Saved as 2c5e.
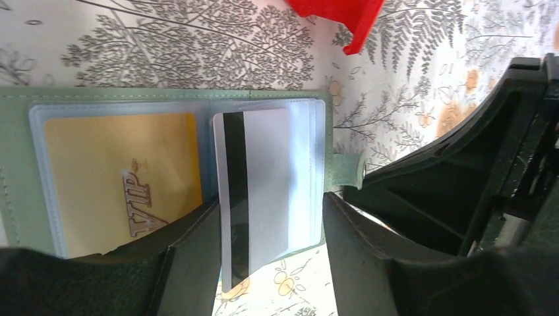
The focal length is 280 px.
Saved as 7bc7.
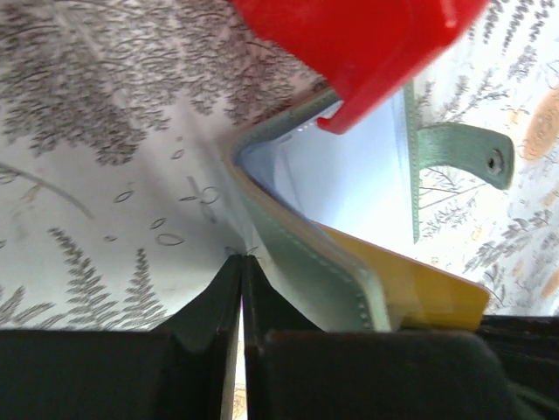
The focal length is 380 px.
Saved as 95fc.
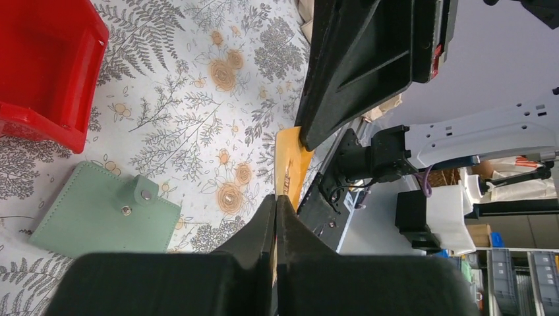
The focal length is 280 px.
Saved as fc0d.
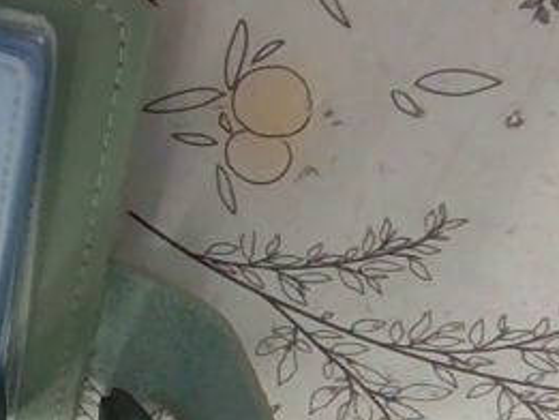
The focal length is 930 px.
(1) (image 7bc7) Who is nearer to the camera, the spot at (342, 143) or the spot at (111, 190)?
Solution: Going with the spot at (111, 190).
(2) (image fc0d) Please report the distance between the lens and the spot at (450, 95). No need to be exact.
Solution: It's 122 millimeters away.
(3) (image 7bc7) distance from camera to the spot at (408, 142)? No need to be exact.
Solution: I'd say 177 millimeters.
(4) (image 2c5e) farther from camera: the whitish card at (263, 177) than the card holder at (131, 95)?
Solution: Yes.
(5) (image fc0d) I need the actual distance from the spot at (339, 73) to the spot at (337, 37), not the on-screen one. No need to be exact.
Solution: About 5 millimeters, straight-line.
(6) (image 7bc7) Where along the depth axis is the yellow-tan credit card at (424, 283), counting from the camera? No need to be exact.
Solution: It's roughly 94 millimeters from the lens.
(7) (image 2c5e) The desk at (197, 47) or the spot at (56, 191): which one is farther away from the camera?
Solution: The desk at (197, 47) is farther.
